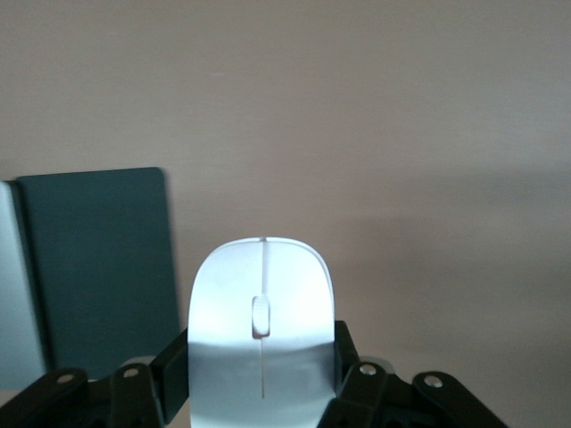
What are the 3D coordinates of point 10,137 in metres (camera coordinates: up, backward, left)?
(0.076, -0.327, 0.265)

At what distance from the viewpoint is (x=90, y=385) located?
105mm

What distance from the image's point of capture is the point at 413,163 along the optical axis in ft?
0.907

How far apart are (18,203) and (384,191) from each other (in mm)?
342

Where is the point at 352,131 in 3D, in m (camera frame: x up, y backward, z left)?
(0.070, -0.280, -0.052)

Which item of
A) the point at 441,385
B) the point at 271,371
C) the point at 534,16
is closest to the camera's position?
the point at 441,385

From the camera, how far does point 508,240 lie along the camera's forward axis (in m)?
0.274

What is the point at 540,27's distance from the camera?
0.821 ft

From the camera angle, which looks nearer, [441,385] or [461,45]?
[441,385]

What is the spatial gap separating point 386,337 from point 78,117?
1.117 feet

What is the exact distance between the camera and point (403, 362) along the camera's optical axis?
301 mm

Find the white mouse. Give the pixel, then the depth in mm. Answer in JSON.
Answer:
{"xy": [262, 308], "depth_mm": 127}

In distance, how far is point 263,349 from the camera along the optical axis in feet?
0.417

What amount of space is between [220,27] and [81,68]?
133 mm

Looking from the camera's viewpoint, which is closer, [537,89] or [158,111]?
[537,89]

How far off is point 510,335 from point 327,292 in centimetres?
23.7

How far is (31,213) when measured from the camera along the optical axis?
0.332m

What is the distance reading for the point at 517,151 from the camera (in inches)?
10.39
